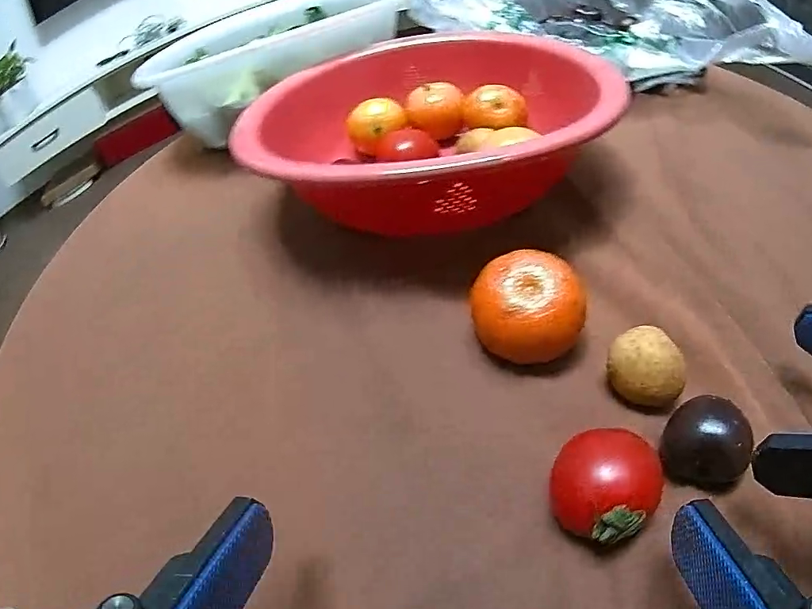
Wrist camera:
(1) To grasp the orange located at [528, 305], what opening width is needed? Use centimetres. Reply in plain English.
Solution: The physical width of the orange located at [528, 305] comes out to 4.3 centimetres.
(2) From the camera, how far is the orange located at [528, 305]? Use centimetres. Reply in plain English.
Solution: The depth at the orange located at [528, 305] is 17.3 centimetres.
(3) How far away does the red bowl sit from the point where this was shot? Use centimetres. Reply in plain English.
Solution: Looking through the camera, the red bowl is about 26.0 centimetres away.
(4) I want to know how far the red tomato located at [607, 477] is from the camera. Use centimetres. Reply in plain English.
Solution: Looking through the camera, the red tomato located at [607, 477] is about 13.1 centimetres away.
